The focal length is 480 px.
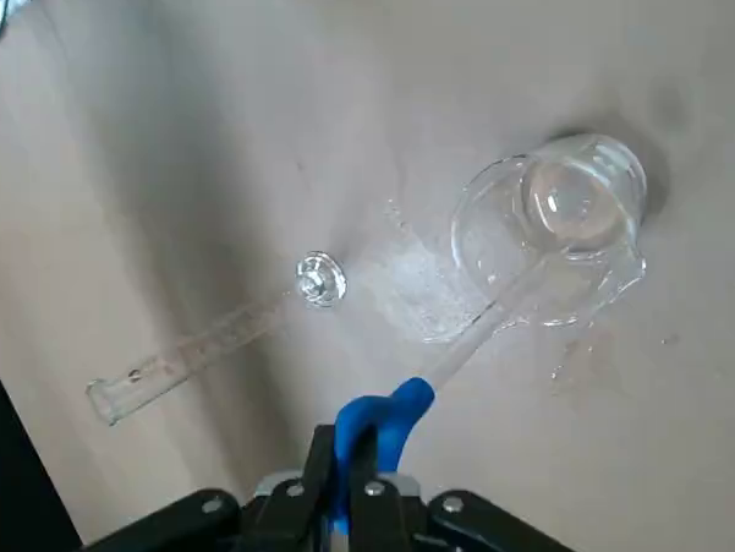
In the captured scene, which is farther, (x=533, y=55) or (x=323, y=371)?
(x=323, y=371)

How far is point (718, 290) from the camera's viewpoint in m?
0.303

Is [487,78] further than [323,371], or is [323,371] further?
[323,371]

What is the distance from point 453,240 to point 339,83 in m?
0.164

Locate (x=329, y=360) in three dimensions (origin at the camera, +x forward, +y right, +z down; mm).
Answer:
(527, -42, 94)

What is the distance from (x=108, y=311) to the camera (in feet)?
2.527

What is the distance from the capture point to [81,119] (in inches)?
24.67

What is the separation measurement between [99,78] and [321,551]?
637mm

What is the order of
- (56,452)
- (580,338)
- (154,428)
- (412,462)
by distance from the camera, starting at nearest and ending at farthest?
1. (580,338)
2. (412,462)
3. (154,428)
4. (56,452)

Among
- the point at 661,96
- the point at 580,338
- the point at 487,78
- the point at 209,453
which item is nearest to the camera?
the point at 661,96

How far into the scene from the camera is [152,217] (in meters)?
0.615

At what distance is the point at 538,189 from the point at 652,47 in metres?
0.106

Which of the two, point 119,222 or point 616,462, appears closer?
point 616,462

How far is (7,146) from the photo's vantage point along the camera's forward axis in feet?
2.497

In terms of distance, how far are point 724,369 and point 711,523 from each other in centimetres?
13.7

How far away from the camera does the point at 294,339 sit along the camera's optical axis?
54.7 centimetres

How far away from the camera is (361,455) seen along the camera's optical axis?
0.416ft

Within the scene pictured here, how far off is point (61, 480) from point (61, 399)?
36.8 centimetres

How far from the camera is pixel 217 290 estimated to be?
0.593m

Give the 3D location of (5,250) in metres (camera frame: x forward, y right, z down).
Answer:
(0.911, -0.694, -0.049)

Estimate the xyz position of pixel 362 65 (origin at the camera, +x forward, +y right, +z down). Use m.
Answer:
(0.384, -0.004, -0.170)

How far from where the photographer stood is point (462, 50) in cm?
33.9
